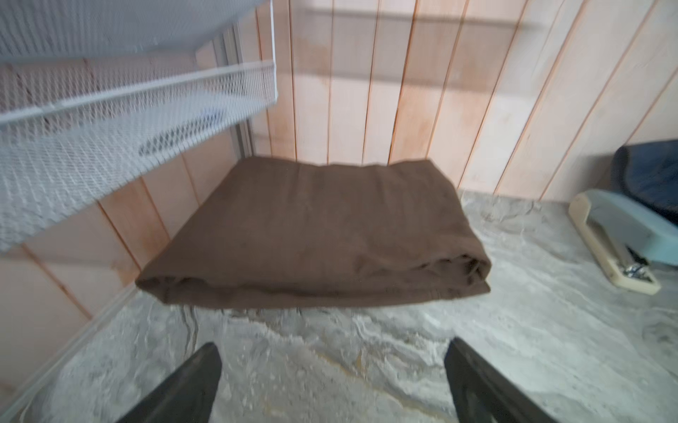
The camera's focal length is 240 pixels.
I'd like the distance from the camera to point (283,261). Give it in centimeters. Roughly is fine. 25 cm
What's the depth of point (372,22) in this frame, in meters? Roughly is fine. 0.36 m
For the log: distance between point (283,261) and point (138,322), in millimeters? 144 mm
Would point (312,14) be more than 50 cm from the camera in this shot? No
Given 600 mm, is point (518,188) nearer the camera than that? Yes
